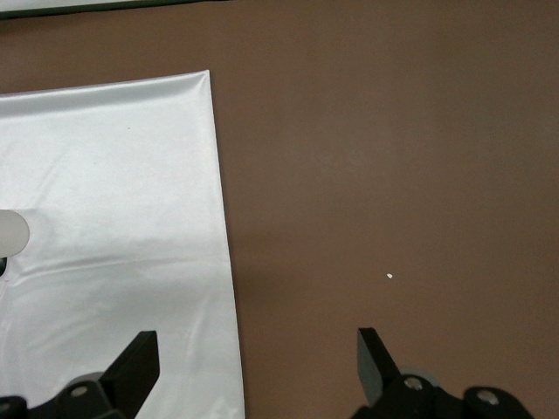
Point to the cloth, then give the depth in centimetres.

(113, 192), 62.5 cm

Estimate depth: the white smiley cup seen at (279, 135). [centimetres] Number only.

White smiley cup not found

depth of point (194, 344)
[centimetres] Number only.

64.2

